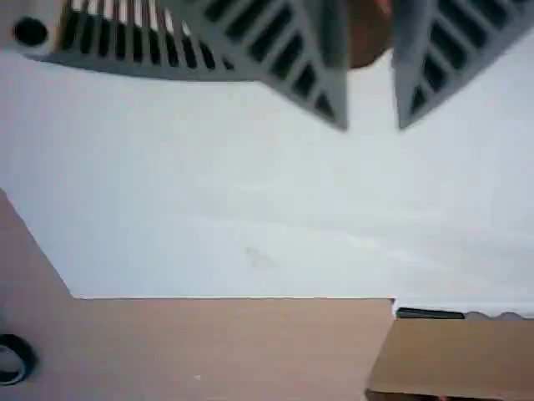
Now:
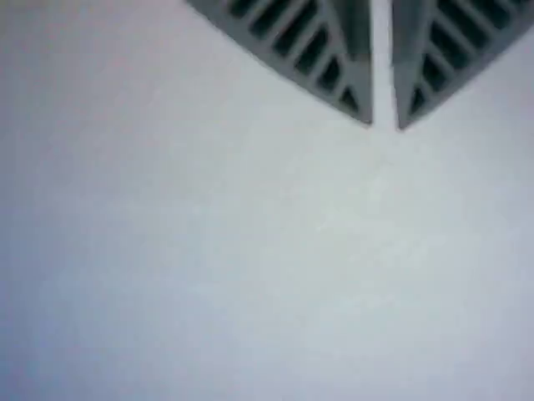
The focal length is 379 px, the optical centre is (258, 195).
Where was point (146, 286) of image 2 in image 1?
out of view
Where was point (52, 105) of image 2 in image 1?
out of view
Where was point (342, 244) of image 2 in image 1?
[144, 295]
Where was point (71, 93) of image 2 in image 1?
out of view
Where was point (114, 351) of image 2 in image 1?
out of view
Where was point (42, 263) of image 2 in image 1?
out of view
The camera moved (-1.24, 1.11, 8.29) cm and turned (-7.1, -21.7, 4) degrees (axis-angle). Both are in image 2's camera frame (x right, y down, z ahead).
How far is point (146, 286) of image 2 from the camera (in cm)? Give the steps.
Same point in image 1: out of view, so can't triangulate
Depth: about 16.6 cm
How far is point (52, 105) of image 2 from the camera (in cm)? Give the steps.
Same point in image 1: out of view, so can't triangulate
Depth: about 20.4 cm
